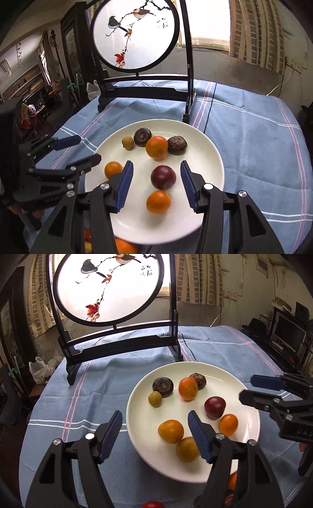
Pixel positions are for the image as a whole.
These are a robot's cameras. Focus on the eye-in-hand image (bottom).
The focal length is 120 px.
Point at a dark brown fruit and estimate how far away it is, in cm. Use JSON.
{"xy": [162, 384], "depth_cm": 24.2}
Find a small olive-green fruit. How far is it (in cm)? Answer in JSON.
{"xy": [155, 399], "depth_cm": 21.9}
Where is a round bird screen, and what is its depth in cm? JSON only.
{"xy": [110, 287], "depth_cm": 21.6}
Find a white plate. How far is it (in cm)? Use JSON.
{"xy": [137, 402], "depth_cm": 21.6}
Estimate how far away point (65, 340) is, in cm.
27.3
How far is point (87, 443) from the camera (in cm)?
6.4
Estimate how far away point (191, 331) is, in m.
0.51
